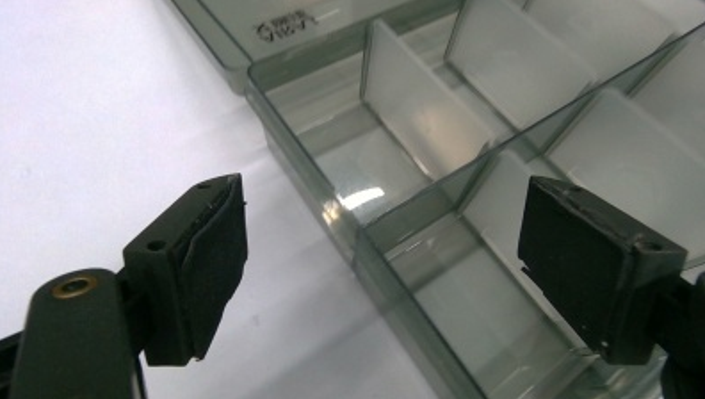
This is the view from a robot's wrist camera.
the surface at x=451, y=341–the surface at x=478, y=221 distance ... 42 mm
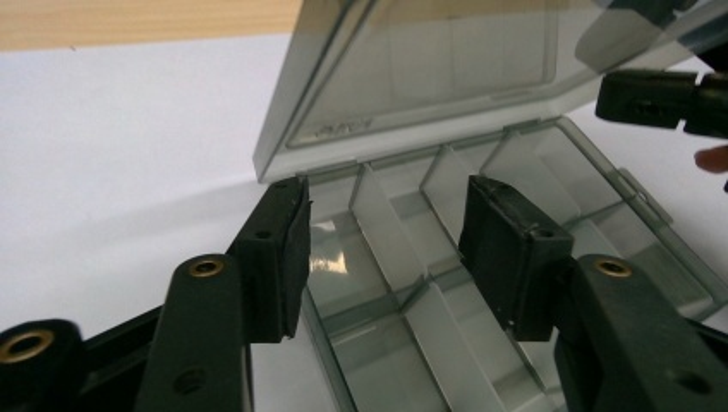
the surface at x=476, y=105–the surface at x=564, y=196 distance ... 68 mm
